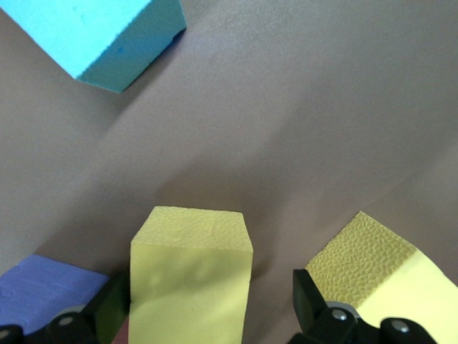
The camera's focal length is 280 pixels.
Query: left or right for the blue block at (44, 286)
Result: Left
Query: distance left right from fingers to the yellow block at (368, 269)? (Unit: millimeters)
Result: 88 millimeters to the right
